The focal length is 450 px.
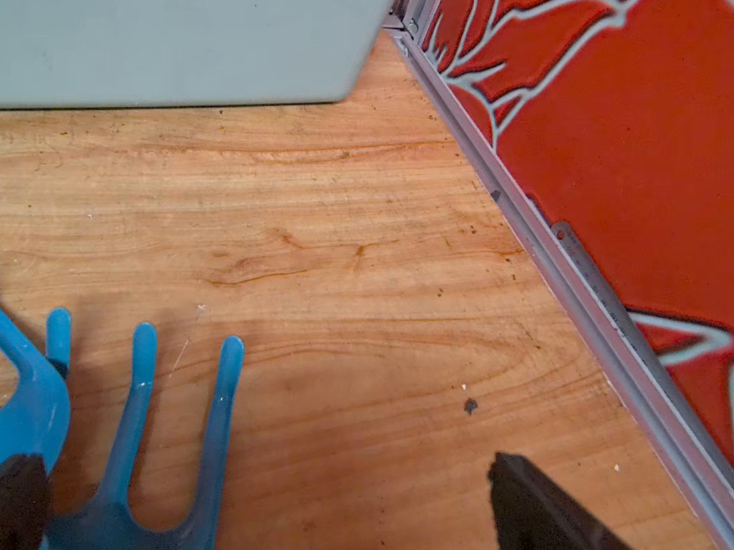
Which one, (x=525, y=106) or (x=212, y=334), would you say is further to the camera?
(x=525, y=106)

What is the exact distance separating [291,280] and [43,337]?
111 millimetres

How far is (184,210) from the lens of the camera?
0.719ft

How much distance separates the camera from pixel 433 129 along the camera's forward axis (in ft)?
1.08

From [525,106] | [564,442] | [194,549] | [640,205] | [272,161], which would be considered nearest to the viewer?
[194,549]

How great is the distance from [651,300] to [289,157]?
242 mm

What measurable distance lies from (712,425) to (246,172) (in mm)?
298

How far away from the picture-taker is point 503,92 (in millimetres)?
405

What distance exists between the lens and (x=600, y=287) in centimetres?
35.1

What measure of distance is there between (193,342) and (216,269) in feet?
0.12

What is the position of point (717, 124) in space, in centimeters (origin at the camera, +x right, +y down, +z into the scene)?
(18.4, -7.8, 27.9)

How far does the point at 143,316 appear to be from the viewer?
182mm

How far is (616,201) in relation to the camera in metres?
0.34

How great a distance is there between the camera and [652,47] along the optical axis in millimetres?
301

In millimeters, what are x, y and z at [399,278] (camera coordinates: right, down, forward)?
(14, 1, 244)

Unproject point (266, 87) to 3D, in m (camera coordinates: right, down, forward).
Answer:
(-0.064, -0.110, 0.268)

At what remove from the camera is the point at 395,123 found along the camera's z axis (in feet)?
1.05

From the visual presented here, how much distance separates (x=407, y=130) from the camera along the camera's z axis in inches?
12.57

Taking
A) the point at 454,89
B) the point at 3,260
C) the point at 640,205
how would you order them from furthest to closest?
the point at 454,89 → the point at 640,205 → the point at 3,260

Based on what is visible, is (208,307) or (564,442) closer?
(208,307)

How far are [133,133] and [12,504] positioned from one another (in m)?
0.21

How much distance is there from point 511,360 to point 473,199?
3.98 inches

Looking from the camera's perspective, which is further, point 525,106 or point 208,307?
point 525,106
